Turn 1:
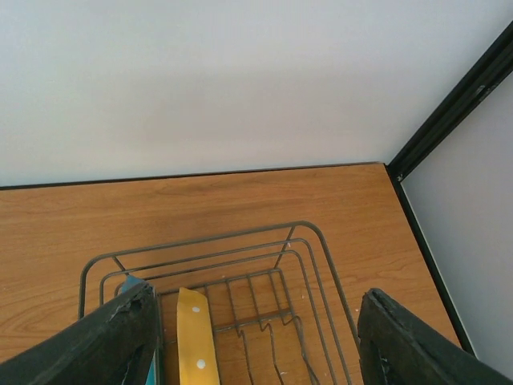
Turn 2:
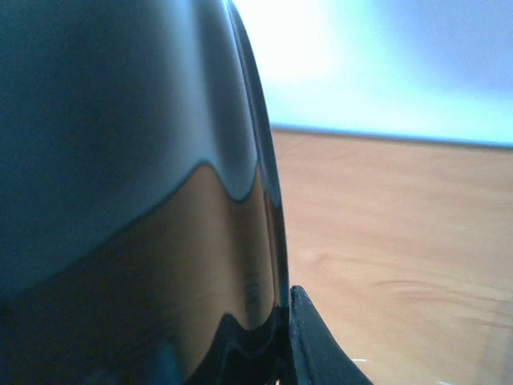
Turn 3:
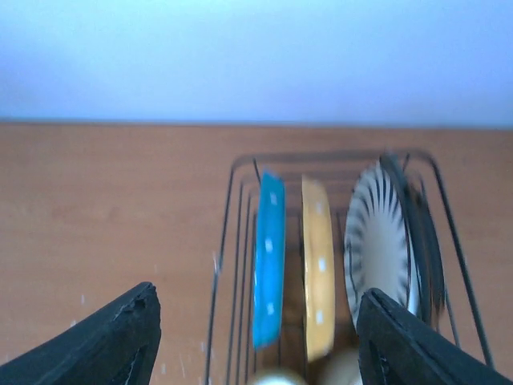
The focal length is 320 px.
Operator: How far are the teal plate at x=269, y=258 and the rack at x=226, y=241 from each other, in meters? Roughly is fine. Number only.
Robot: 0.22
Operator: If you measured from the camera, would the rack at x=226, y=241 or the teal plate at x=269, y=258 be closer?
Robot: teal plate
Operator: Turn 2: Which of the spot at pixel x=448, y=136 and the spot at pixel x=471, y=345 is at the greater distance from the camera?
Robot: spot at pixel x=448, y=136
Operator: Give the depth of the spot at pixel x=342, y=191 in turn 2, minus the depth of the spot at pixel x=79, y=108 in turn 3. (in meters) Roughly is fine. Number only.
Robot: -0.16
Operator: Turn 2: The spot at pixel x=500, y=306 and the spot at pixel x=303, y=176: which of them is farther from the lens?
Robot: spot at pixel x=303, y=176
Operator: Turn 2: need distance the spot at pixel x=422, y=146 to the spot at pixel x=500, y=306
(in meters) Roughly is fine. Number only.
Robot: 0.21
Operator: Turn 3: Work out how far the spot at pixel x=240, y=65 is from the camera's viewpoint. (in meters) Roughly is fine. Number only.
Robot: 0.49
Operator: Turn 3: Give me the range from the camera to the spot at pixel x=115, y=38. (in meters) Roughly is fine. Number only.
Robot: 0.48
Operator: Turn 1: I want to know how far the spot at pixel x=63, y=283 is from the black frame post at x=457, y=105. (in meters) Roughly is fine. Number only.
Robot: 0.59
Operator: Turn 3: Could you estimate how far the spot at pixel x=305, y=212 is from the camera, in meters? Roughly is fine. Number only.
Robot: 0.28
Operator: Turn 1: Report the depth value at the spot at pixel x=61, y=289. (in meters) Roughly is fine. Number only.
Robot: 0.40
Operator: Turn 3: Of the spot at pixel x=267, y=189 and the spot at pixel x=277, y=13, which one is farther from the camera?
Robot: spot at pixel x=277, y=13
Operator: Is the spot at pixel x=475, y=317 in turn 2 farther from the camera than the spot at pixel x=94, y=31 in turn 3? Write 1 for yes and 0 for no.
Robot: 0
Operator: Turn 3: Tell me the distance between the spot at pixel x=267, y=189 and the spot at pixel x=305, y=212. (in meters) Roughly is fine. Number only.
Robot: 0.05
